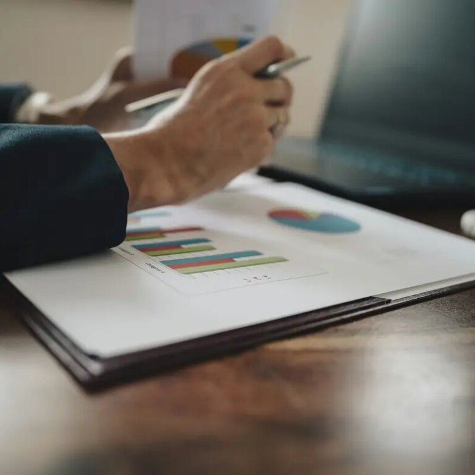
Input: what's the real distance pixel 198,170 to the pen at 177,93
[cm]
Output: 8.6
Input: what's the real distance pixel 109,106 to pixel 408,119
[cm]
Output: 27.1
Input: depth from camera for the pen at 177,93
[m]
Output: 0.585
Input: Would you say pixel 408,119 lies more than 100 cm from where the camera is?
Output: Nope
